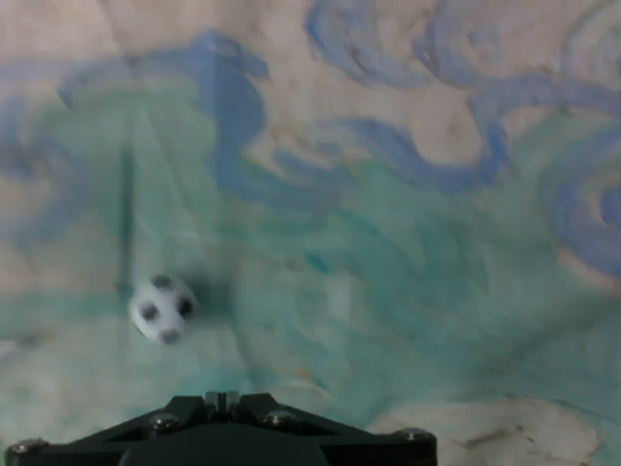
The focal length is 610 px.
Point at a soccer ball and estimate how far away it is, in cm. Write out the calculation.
Location: (164, 304)
Edges: (146, 336), (177, 279)
Apparent span = √((177 - 146)² + (336 - 279)²) = 65 px
Real span ≈ 3.3 cm
Depth = focal length × real span / apparent span = 610 × 3.3 / 65 = 31.0 cm
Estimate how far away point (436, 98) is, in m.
0.32
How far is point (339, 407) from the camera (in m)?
0.34
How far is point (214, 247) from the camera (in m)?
0.33
